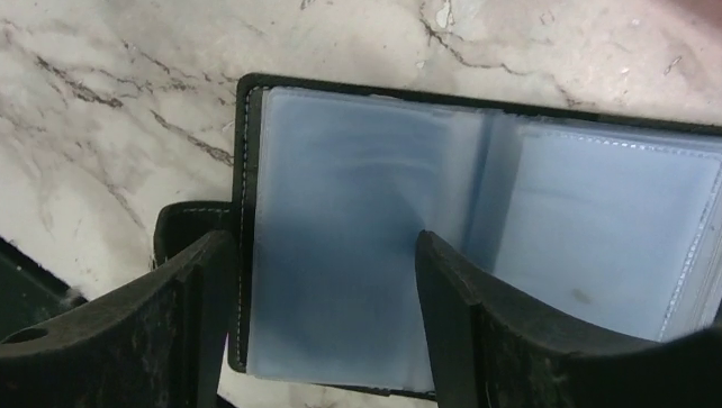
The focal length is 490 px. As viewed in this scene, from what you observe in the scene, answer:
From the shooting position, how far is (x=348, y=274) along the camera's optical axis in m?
0.153

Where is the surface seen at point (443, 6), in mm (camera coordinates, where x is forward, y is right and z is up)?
(131, 22, 54)

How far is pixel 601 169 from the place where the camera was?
138 millimetres

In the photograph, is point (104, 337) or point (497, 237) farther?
point (497, 237)

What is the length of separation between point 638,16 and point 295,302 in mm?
127

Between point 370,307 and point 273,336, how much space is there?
0.034 m

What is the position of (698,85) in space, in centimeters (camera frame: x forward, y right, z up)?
(13.2, 9.1, 3.2)

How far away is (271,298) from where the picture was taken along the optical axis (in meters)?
0.157

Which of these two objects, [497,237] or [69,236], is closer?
[497,237]

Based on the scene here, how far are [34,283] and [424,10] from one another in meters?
0.168

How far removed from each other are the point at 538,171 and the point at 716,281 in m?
0.066

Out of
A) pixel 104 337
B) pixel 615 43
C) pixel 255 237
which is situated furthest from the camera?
pixel 255 237

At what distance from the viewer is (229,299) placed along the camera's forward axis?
139 mm

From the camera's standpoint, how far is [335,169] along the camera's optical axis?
14.3 cm

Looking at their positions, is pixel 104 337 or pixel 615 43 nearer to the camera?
pixel 104 337

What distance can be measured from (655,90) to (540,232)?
0.049 m

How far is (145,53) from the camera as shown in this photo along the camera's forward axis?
0.142m

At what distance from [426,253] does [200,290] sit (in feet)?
0.185

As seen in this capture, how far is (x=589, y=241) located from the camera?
0.144 meters

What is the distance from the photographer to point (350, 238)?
0.149m

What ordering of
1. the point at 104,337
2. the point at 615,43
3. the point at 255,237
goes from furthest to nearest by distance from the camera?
1. the point at 255,237
2. the point at 615,43
3. the point at 104,337

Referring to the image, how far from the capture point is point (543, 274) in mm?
146

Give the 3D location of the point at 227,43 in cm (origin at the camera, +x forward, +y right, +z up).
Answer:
(13.9, -3.9, 4.7)
